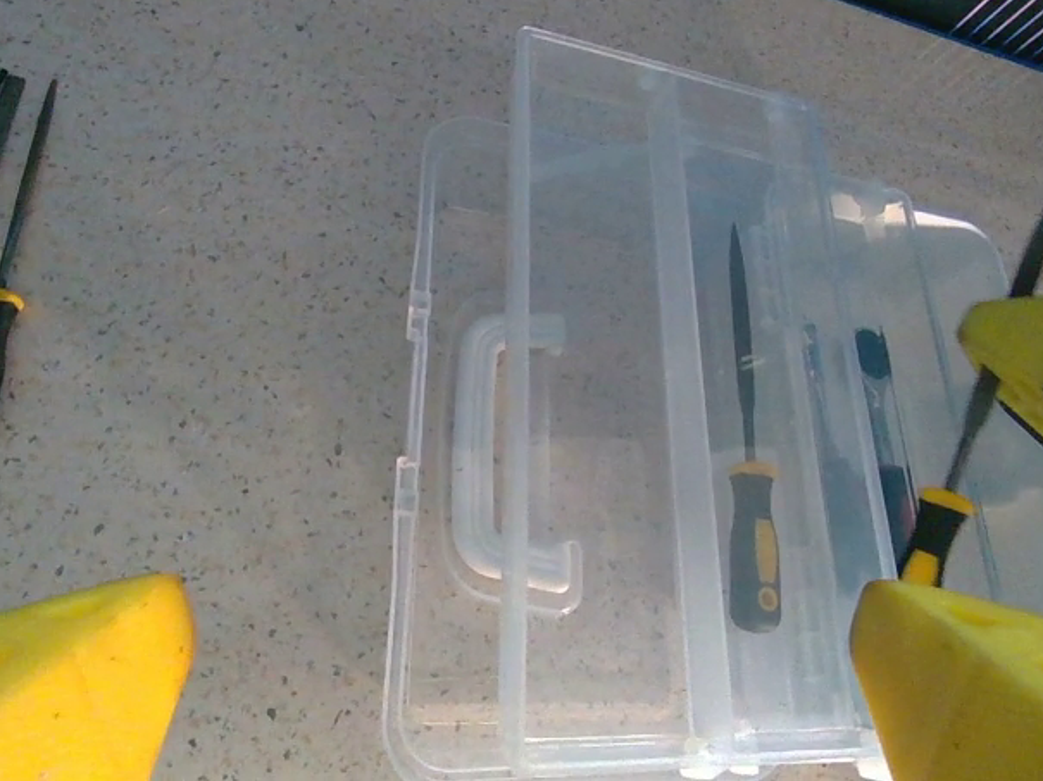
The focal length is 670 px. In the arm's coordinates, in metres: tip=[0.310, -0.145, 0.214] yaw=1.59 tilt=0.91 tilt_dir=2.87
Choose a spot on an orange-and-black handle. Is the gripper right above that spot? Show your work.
Orange-and-black handle: pixel (754, 542)
Spot straight below the gripper: (350, 629)
Offset right in the picture ≈ 0.131 m
Offset up in the picture ≈ 0.030 m
Picture right, in the arm's axes = (cos(yaw), sin(yaw)) = (cos(1.59), sin(1.59)) = (-0.019, 1.000)
Picture up, in the arm's axes = (-sin(yaw), cos(yaw)) = (-1.000, -0.019)
Move = offset right · picture right + offset up · picture up = 0.131 · (-0.019, 1.000) + 0.030 · (-1.000, -0.019) = (-0.032, 0.130) m
Target = tip + move = (0.310, -0.145) + (-0.032, 0.130) = (0.278, -0.015) m
Length of the move = √((-0.032)² + 0.130²) = 0.134 m
Lined up (within 0.02 m)? 0.134 ≥ 0.02, so no
